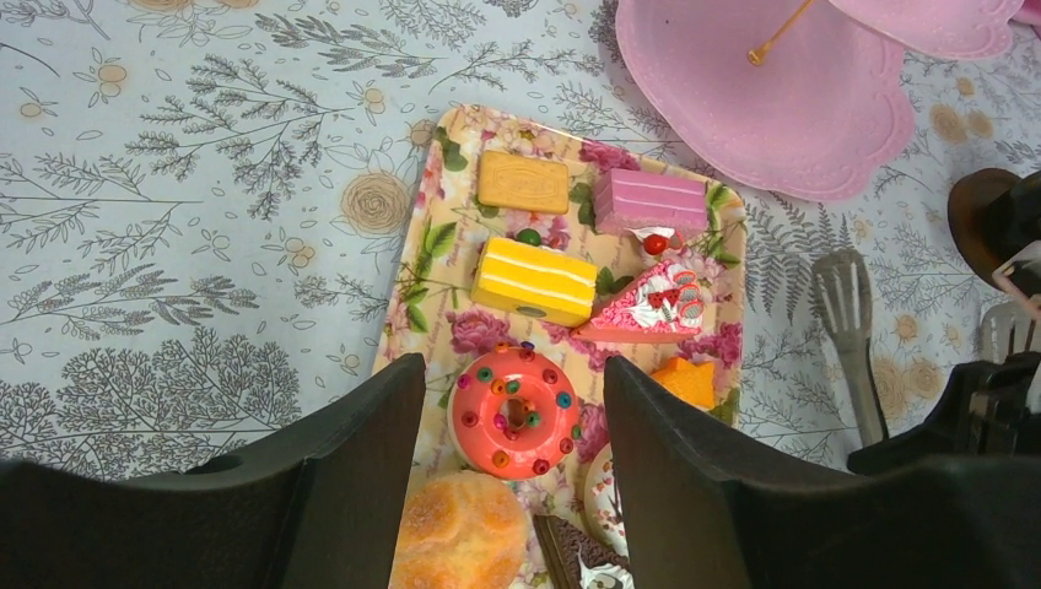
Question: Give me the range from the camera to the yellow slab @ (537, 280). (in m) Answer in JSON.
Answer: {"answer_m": 0.29}

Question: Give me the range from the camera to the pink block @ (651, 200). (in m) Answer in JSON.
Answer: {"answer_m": 0.32}

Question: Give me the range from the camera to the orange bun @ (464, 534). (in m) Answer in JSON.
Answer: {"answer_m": 0.24}

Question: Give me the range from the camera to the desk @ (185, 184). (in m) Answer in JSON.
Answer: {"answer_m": 0.28}

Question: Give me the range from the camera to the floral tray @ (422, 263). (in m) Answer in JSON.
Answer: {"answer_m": 0.30}

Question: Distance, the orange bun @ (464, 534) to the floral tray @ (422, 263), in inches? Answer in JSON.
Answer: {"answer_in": 6}

